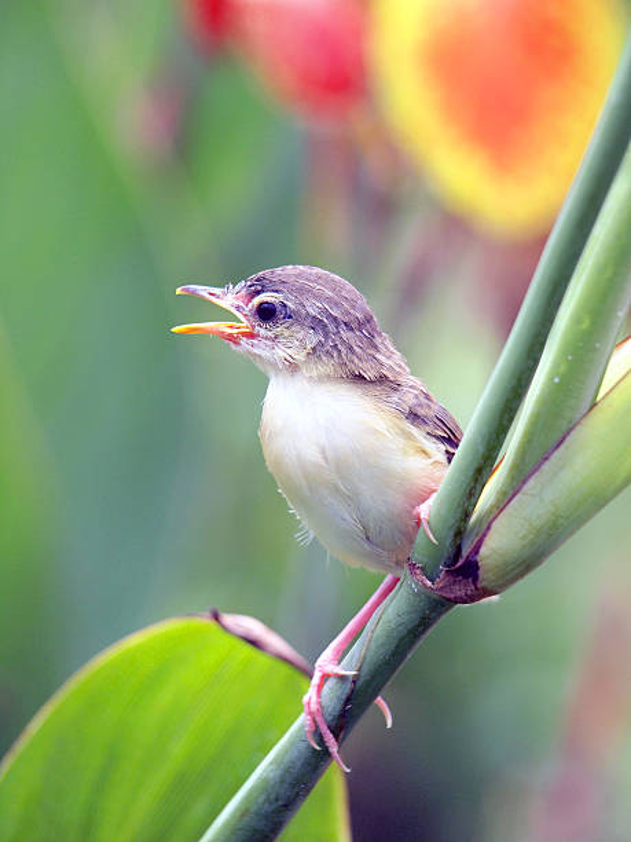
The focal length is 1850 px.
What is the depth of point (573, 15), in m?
0.292
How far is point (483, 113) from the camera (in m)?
0.297
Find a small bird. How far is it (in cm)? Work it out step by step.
Location: (338, 431)
Edges: (297, 266), (388, 720)
Size in the image = sqrt((388 - 297)**2 + (720 - 266)**2) = 463 px
Actual size ~ 5.6 cm
Depth = focal length * actual size / size in the image = 1850 * 5.6 / 463 = 22.4 cm
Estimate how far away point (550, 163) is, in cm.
30.1
